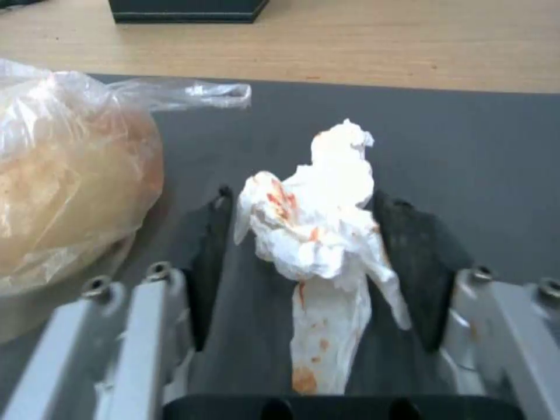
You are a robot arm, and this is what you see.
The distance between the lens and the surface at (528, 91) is 202 millimeters.
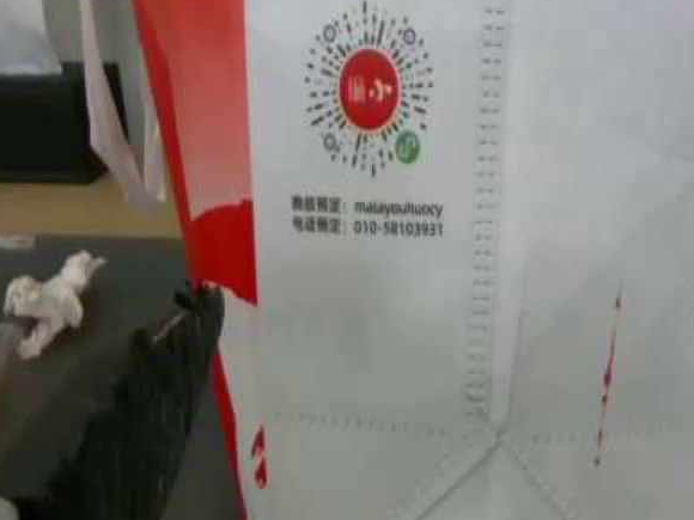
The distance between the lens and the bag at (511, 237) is 213 millimeters.
